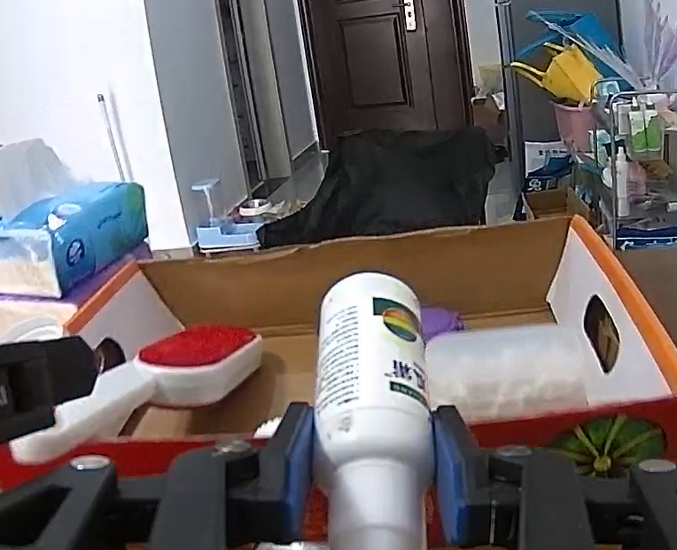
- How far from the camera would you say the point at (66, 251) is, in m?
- approximately 0.452 m
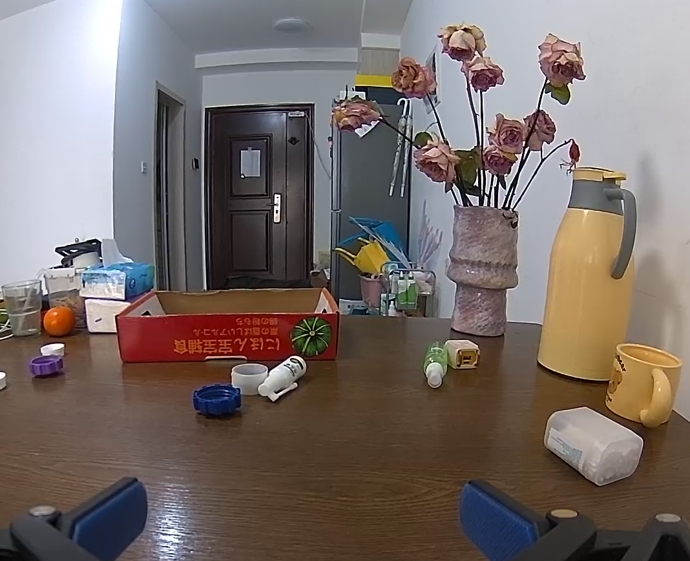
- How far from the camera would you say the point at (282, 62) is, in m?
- approximately 4.590 m
